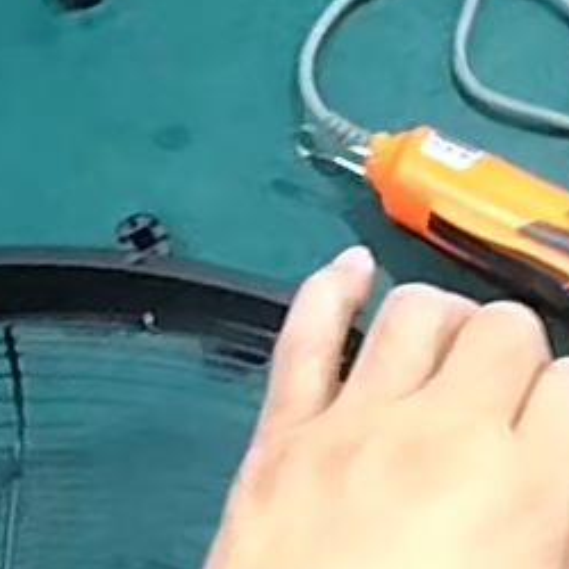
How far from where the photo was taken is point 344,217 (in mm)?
552

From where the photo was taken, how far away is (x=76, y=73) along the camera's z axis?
614mm

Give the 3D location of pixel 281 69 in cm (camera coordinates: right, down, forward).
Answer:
(-0.2, -10.2, 61.7)

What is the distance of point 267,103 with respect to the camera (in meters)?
0.603

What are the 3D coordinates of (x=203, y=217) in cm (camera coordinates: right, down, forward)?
(-3.4, -2.9, 55.3)

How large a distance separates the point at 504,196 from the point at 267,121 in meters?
0.124

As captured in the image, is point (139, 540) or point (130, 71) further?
point (130, 71)

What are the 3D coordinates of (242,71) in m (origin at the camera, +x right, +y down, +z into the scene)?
(-0.020, -0.101, 0.616)

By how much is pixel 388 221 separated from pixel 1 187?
0.168m

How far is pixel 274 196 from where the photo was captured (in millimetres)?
561

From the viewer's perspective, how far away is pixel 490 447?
0.318 meters

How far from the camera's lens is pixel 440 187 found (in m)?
0.537

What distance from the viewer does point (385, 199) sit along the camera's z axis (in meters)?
0.553

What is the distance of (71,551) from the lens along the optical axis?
0.469m

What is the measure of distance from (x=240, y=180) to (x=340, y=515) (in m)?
0.279

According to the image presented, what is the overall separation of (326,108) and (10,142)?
143mm

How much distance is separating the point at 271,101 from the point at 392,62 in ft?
0.204

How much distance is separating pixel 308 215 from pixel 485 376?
0.230 metres

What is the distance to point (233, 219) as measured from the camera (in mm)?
552
